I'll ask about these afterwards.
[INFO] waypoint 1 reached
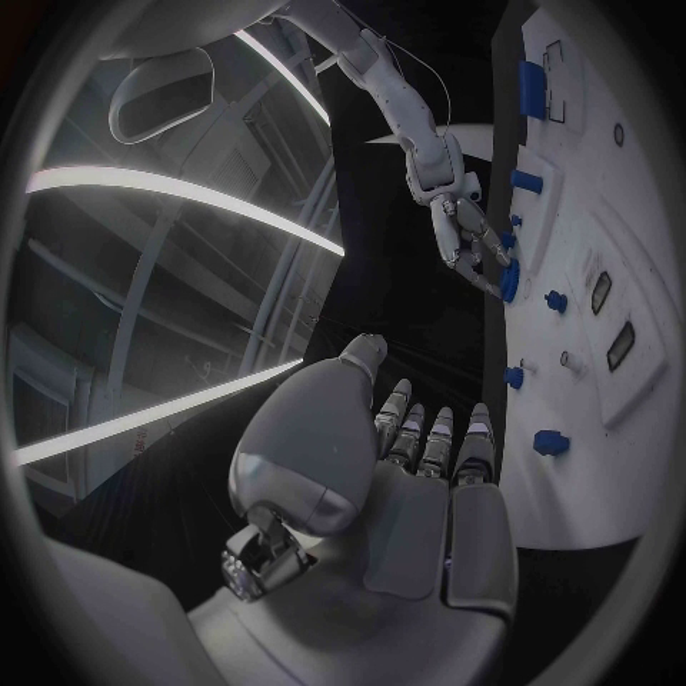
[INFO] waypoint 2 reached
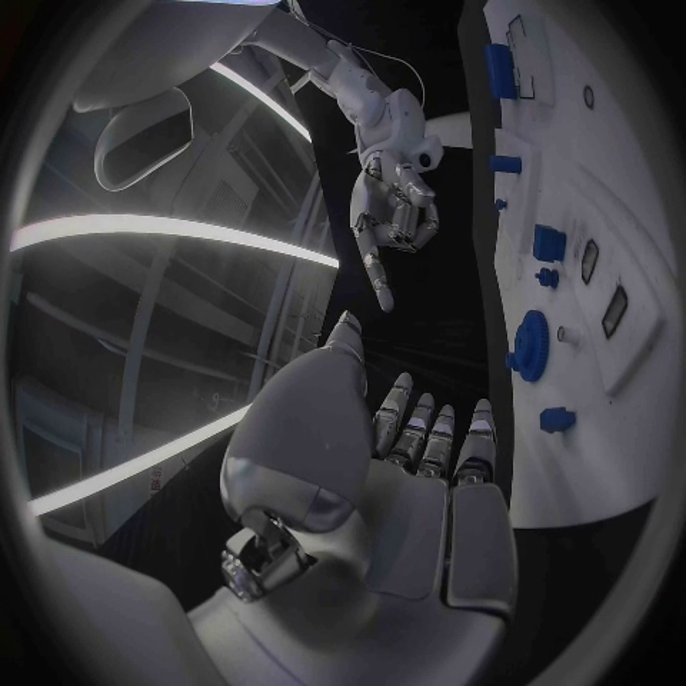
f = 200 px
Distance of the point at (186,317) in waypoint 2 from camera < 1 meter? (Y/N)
N.
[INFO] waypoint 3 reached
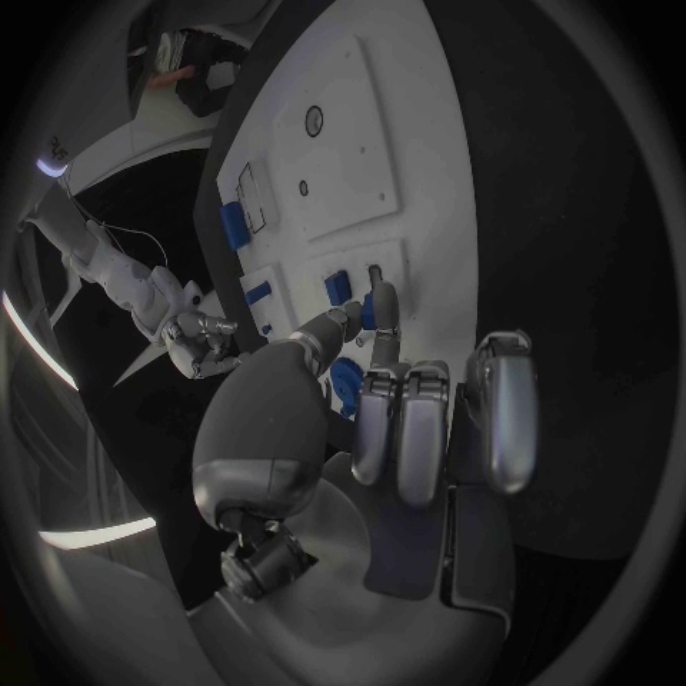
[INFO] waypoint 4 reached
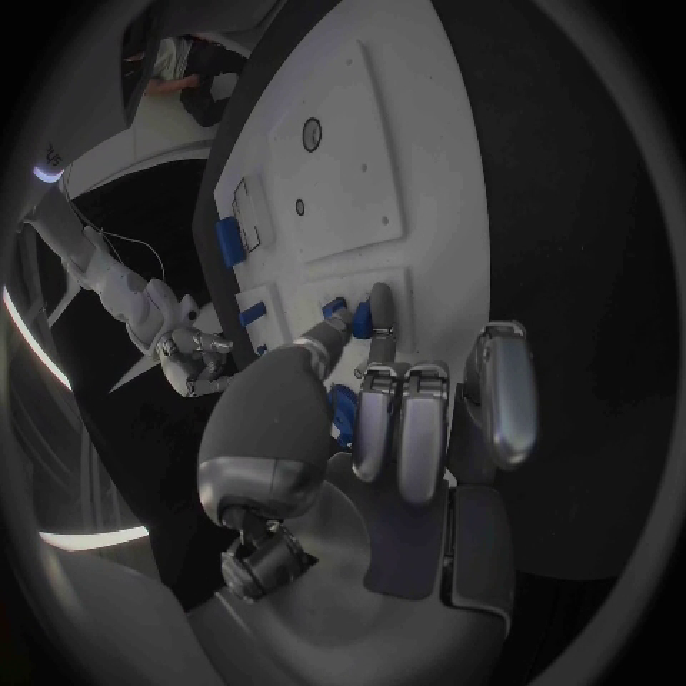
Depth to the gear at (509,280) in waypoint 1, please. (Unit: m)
Around 0.23 meters.
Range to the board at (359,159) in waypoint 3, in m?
Somewhere near 0.11 meters.
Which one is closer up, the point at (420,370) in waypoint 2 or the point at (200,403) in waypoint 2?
It looks like the point at (420,370) in waypoint 2 is nearer.
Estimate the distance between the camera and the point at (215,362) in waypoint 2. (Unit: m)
1.93 meters.
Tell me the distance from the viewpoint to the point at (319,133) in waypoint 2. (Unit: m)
1.19 meters, roughly.
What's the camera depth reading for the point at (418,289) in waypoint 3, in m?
About 0.14 meters.
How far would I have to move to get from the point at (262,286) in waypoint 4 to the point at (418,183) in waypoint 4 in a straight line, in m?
Roughly 0.21 meters.
